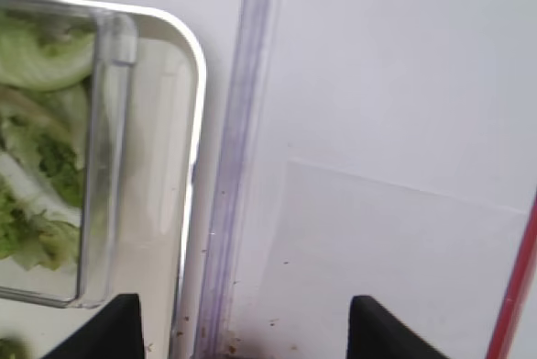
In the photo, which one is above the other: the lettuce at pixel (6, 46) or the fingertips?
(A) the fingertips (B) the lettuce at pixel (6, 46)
(B) the lettuce at pixel (6, 46)
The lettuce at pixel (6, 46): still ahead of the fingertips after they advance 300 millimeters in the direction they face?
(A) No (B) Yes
(A) No
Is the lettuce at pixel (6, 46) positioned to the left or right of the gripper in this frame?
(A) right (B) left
(B) left
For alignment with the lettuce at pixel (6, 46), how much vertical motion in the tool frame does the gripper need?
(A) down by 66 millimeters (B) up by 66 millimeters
(B) up by 66 millimeters
